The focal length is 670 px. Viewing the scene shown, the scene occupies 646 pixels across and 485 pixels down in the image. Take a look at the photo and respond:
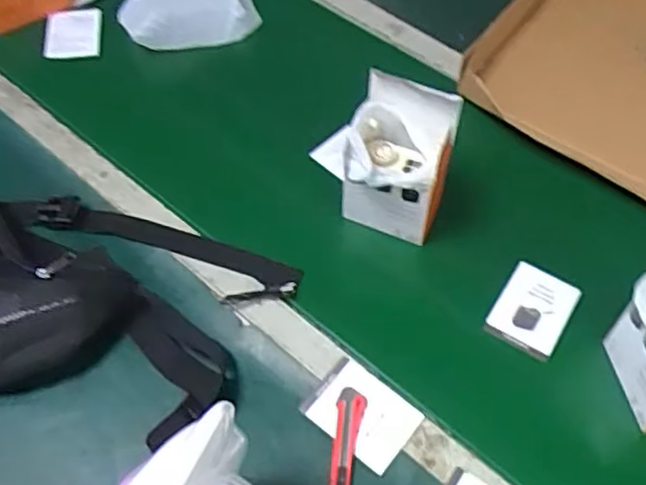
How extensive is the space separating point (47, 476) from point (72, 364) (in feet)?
0.345

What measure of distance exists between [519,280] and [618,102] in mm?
332

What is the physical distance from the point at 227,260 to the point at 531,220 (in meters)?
0.349

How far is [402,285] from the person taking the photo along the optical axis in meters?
0.767

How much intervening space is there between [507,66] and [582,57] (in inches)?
4.02

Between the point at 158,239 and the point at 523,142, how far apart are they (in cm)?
44.7

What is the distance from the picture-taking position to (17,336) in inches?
26.10

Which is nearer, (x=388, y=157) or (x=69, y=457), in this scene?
(x=69, y=457)

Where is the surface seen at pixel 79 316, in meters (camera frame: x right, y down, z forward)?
(-0.241, 0.073, 0.680)

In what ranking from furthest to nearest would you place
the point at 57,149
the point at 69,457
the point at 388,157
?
1. the point at 57,149
2. the point at 388,157
3. the point at 69,457

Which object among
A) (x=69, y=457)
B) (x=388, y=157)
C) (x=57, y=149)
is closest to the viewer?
(x=69, y=457)

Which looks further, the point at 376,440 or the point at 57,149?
the point at 57,149

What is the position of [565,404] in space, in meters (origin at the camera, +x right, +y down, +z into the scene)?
(0.249, 0.166, 0.682)

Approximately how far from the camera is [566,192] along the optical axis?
2.525 ft

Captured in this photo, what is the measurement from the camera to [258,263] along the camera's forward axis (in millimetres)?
756

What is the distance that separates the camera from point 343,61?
936 millimetres

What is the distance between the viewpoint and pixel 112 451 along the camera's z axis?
635mm

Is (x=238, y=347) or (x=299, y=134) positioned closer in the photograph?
(x=238, y=347)

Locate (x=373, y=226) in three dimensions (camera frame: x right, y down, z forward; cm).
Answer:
(5.9, -1.9, 79.1)

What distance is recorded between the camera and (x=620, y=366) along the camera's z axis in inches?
25.72

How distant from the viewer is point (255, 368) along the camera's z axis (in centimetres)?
67.5

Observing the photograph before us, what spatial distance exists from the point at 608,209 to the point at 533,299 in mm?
137

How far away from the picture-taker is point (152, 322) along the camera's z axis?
0.689 meters
